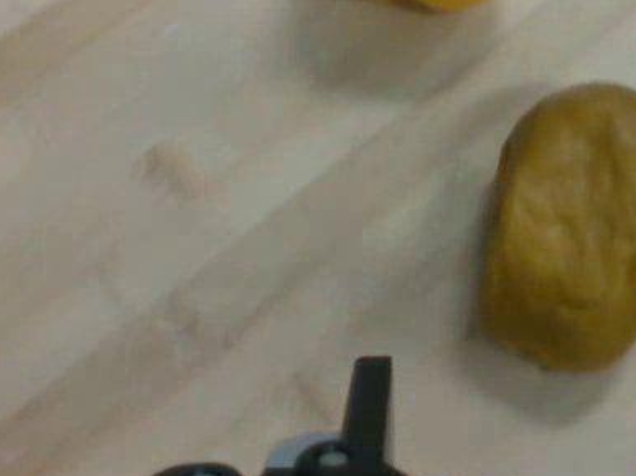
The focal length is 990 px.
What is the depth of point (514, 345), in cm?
31.3
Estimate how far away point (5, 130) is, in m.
0.359
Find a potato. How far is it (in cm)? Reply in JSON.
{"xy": [585, 160], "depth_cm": 30.1}
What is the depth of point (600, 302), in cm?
28.9
